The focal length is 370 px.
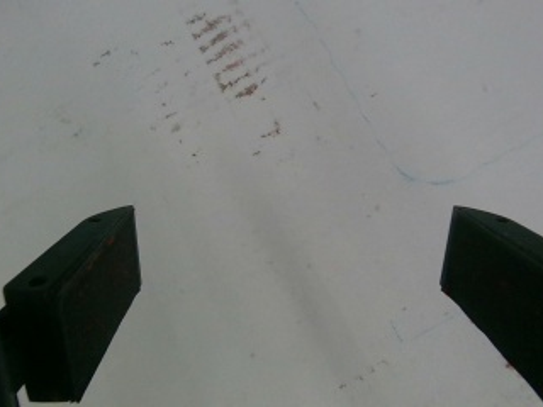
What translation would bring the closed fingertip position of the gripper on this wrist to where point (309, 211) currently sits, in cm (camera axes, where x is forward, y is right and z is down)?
(12.7, 2.0, -0.1)

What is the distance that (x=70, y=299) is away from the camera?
0.063 metres

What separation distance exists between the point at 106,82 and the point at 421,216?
0.759ft

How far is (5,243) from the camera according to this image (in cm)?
23.6

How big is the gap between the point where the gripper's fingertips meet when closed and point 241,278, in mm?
130

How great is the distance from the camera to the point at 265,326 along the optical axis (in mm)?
230

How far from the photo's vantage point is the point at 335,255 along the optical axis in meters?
0.236

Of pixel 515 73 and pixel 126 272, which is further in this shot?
pixel 515 73

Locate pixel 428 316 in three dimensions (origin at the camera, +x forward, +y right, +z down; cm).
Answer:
(23.1, 9.7, 7.0)

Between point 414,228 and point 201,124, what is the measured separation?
0.510 ft

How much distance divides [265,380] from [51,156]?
8.01 inches

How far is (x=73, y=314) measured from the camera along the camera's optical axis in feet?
0.212

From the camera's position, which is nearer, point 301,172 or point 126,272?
point 126,272

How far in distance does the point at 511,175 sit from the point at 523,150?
0.019 meters

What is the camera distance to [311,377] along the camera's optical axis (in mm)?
226

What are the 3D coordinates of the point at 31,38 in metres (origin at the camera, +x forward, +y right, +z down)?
(0.257, -0.173, -0.119)

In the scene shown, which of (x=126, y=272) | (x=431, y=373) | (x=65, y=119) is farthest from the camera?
(x=65, y=119)

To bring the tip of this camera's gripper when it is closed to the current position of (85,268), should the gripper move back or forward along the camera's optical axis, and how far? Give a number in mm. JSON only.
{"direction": "back", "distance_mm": 44}

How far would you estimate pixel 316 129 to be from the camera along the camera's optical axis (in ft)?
0.812

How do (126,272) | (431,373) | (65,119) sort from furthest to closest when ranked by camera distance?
(65,119)
(431,373)
(126,272)

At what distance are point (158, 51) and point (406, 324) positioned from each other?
24.5cm

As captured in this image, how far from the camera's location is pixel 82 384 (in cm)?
6.8

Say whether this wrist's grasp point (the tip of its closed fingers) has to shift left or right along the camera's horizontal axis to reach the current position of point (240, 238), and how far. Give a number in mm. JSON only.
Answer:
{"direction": "left", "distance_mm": 24}

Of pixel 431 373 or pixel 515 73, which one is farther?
pixel 515 73

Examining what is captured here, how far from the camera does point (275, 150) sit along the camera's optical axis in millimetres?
245

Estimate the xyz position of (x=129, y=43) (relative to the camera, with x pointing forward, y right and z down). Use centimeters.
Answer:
(25.6, -10.0, -11.4)

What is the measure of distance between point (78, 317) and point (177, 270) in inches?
6.72
